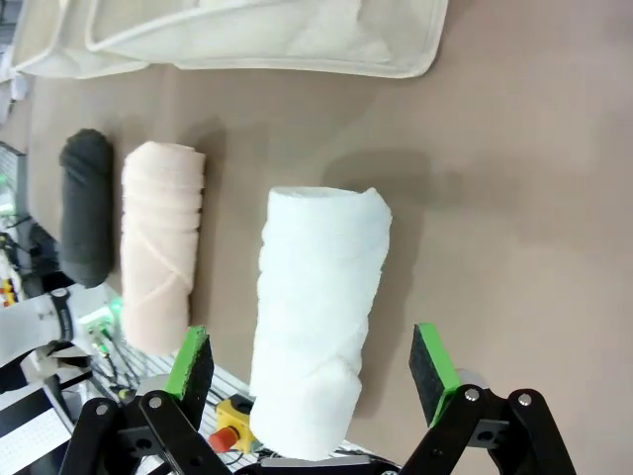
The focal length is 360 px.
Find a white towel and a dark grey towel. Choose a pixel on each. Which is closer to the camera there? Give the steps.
White towel: at (326, 235), depth ≈ 20.2 cm
Dark grey towel: at (86, 252), depth ≈ 40.9 cm
Depths: 20.2 < 40.9
Closer to the camera: white towel
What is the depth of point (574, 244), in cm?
19.5
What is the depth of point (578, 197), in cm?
18.9
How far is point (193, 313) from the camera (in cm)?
38.8
